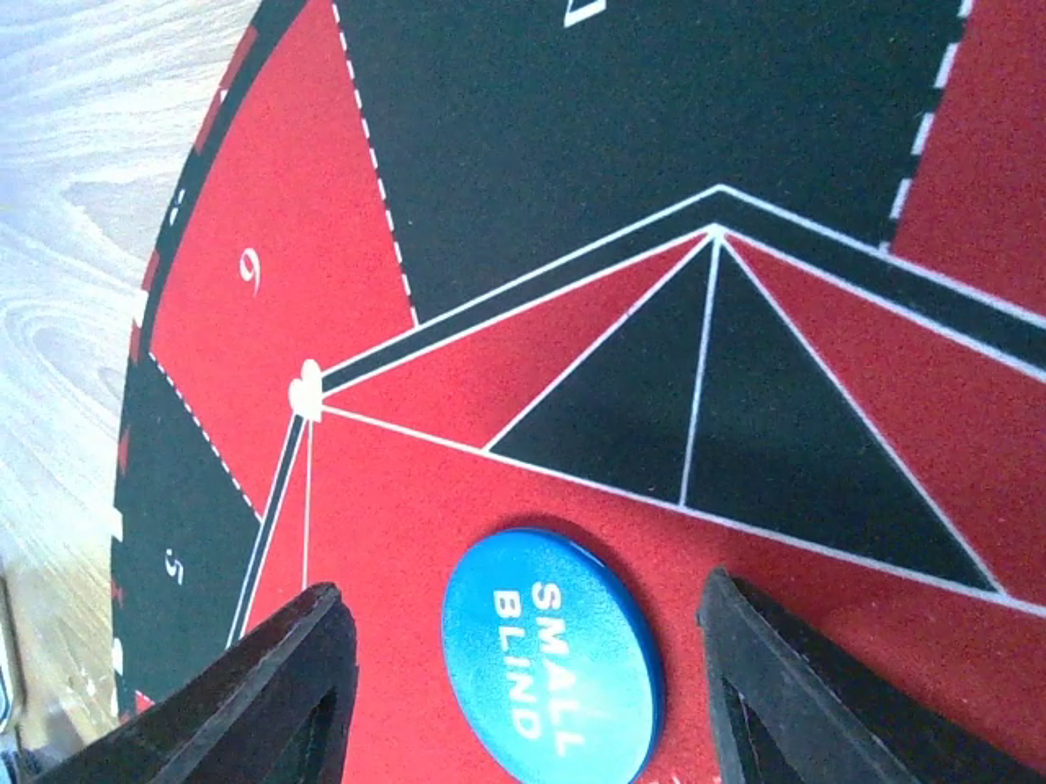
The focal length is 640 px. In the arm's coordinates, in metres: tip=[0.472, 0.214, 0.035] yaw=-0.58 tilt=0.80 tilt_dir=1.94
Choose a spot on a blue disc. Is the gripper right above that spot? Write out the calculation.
Blue disc: at (551, 641)
Going straight down, the gripper lands at: (584, 589)
Offset right in the image ≈ -0.007 m
Offset up in the image ≈ -0.011 m
Image right, in the arm's axes = (cos(yaw), sin(yaw)) = (cos(-0.58), sin(-0.58)) = (0.836, -0.548)
Image up, in the arm's axes = (-sin(yaw), cos(yaw)) = (0.548, 0.836)
Move = offset right × image right + offset up × image up = -0.007 × (0.836, -0.548) + (-0.011) × (0.548, 0.836) = (-0.012, -0.005) m
Target = tip + move = (0.472, 0.214) + (-0.012, -0.005) = (0.460, 0.209) m
Length of the move = √((-0.012)² + (-0.005)²) = 0.013 m
Lined up (within 0.02 m)? 0.013 < 0.02, so yes
